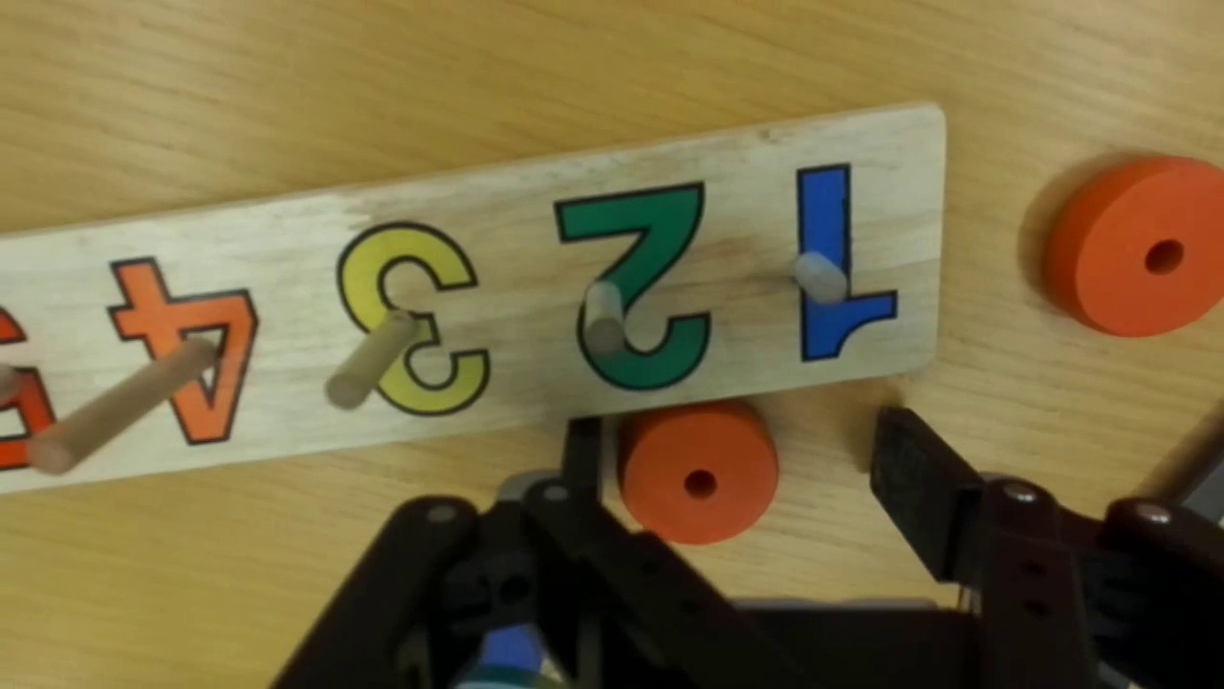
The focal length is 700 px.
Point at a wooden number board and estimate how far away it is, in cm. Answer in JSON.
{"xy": [521, 288], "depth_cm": 14.1}
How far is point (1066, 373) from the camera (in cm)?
15.9
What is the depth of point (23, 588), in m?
0.18
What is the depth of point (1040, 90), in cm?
13.5
